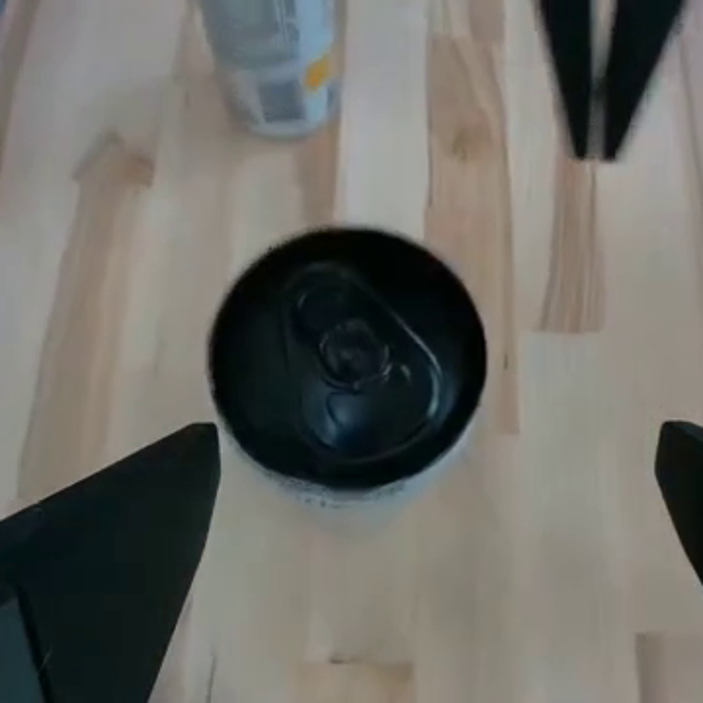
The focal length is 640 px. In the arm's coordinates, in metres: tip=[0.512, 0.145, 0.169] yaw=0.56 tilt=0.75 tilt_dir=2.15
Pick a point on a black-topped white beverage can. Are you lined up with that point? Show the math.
Black-topped white beverage can: at (348, 372)
Going straight down, the gripper lands at: (450, 466)
Error right in the image ≈ -0.019 m
Error up in the image ≈ 0.019 m
Image right, in the arm's axes = (cos(yaw), sin(yaw)) = (cos(0.56), sin(0.56)) = (0.847, 0.531)
Image up, in the arm's axes = (-sin(yaw), cos(yaw)) = (-0.531, 0.847)
Move = error right * image right + error up * image up = -0.019 * (0.847, 0.531) + 0.019 * (-0.531, 0.847) = (-0.026, 0.006) m
Target = tip + move = (0.512, 0.145) + (-0.026, 0.006) = (0.486, 0.151) m
Distance to move = sqrt((-0.026)^2 + 0.006^2) = 0.027 m
Lined up (within 0.02 m)? 0.027 >= 0.02, so no
